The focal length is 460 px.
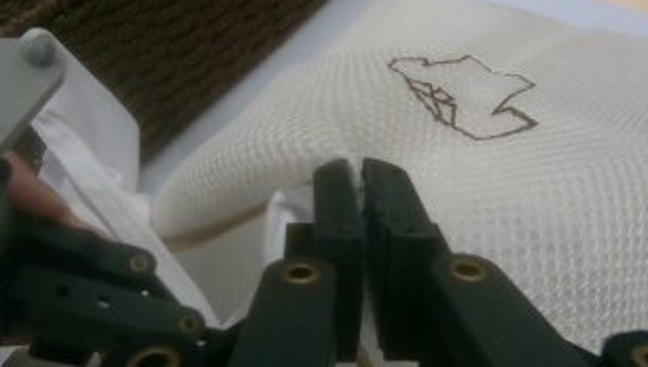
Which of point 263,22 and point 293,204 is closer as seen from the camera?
point 293,204

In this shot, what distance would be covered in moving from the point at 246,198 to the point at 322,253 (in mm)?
82

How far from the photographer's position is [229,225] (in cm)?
16.5

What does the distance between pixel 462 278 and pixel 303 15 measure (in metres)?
0.307

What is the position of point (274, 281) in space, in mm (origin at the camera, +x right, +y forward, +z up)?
(-8, 69, -15)

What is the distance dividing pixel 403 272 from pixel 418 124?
0.099 m

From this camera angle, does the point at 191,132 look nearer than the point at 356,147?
No

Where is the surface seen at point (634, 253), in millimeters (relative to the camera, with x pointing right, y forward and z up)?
(95, 143, -21)

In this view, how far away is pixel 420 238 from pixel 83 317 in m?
0.086

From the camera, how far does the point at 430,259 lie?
0.077 metres

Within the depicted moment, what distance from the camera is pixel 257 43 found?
0.315 m

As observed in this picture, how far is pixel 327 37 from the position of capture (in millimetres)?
337

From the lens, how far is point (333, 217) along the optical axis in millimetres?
86

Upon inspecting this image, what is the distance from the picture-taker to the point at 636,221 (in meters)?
0.143

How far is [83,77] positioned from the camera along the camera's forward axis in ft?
0.702

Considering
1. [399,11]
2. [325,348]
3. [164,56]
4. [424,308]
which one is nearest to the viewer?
[325,348]

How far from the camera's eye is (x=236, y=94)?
0.315m
